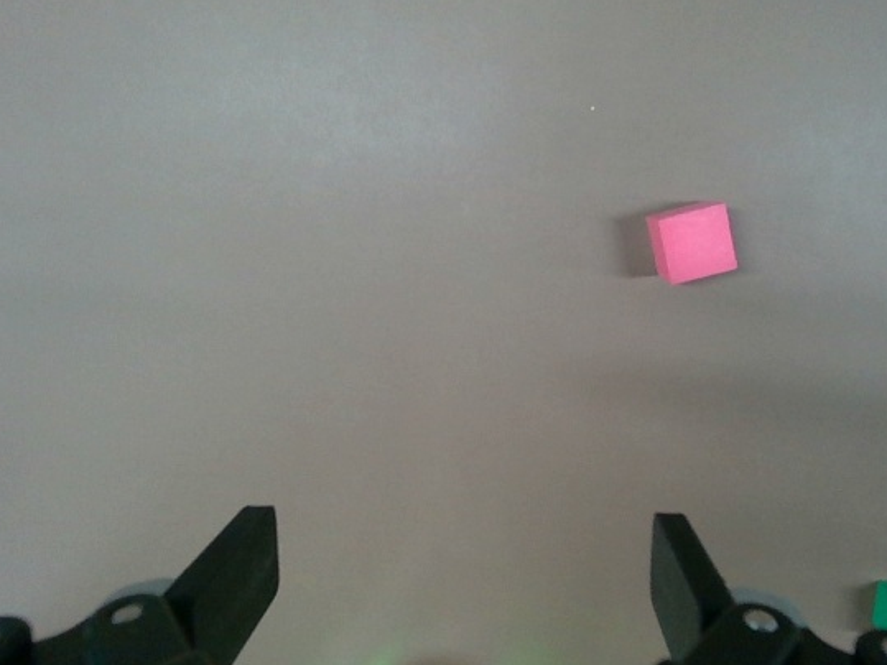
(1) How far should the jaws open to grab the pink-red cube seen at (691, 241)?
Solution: About 67 millimetres
